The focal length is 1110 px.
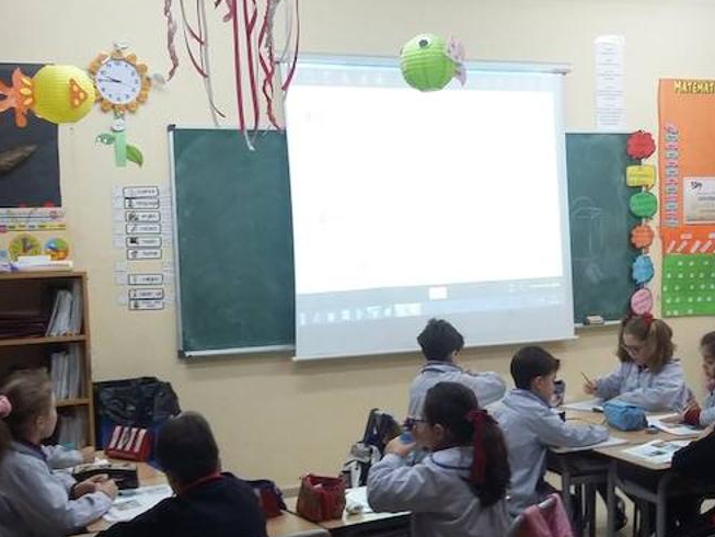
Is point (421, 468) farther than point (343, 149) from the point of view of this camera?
No

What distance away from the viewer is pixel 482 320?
689 cm

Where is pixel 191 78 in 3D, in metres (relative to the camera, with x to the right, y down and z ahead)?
(-0.91, -1.05, 6.25)

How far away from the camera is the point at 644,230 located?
7.32 meters

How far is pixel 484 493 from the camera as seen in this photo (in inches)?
132

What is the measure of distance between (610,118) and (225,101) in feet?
8.56

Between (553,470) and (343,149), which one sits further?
(343,149)

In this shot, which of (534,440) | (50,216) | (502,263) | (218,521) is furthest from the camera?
(502,263)

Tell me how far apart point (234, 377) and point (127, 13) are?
2.07 meters

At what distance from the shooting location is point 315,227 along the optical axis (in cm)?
645

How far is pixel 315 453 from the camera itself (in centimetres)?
655

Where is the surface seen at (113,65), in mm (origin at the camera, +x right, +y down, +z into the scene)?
(-1292, -1078, 6049)

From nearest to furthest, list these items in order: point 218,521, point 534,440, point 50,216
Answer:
point 218,521 → point 534,440 → point 50,216

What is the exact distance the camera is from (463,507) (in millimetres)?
3352

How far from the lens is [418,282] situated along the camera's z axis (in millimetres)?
6703

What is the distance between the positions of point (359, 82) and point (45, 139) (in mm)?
1787

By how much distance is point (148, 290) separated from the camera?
618 cm

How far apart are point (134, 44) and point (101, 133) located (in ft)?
1.68

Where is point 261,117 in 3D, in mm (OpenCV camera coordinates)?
(-538, -847, 6340)

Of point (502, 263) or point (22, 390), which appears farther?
point (502, 263)

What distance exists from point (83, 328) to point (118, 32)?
160 centimetres

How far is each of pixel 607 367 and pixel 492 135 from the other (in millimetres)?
1753

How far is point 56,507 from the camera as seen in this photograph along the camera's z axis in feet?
11.5
